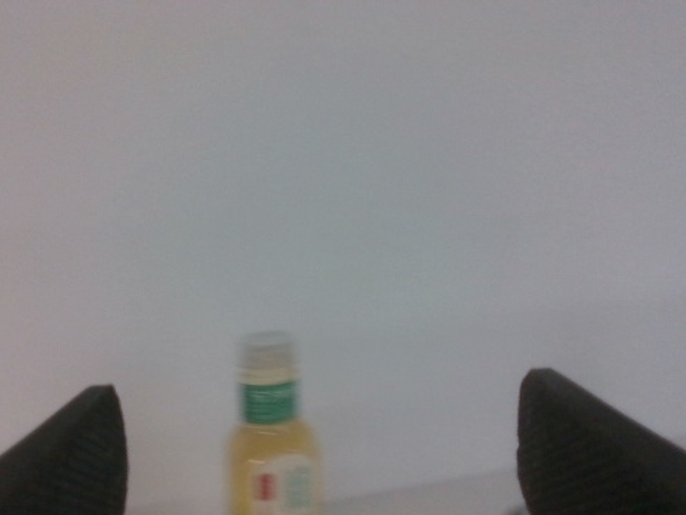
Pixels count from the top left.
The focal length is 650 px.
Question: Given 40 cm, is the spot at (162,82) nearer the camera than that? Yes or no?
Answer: no

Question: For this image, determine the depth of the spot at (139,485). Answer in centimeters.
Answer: 60.1 cm

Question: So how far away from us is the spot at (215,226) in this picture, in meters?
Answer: 0.586 m

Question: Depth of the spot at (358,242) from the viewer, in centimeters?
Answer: 62.6 cm

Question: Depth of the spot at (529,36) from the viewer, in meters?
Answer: 0.630 m

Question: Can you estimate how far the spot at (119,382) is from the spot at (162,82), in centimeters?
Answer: 27.1 cm

